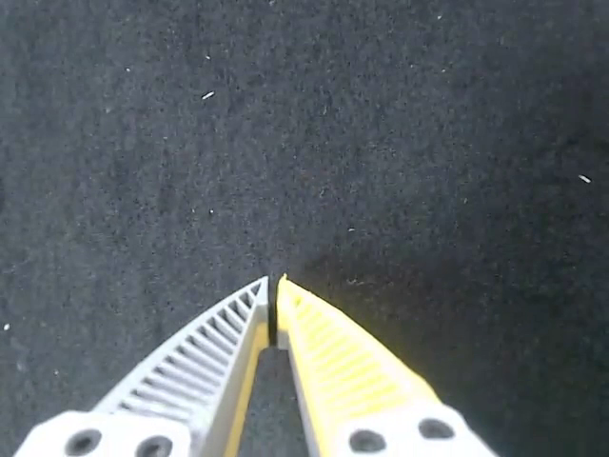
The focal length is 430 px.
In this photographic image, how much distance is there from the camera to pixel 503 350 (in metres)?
0.14

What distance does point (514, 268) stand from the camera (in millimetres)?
139

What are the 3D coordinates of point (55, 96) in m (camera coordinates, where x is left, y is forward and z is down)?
(0.100, 0.175, -0.054)

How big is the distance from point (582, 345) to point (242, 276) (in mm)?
111

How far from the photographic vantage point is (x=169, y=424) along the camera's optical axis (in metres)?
0.07

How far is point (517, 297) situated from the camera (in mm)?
137

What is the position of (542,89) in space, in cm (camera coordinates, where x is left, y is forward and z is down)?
(-8.2, 14.8, -4.8)

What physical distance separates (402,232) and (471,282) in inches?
1.07

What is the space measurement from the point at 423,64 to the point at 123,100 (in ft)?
0.38

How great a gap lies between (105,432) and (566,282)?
0.438 ft

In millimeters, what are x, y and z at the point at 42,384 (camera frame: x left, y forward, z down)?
(95, 157, 57)

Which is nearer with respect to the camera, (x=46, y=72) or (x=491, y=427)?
(x=491, y=427)

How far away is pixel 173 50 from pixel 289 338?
126 mm

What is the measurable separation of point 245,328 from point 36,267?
0.348 ft

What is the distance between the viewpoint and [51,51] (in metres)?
0.18

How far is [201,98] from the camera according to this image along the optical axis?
0.17 m

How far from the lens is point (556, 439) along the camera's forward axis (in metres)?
0.13

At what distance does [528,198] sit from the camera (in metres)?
0.14

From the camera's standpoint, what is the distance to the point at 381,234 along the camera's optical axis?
14.8 cm
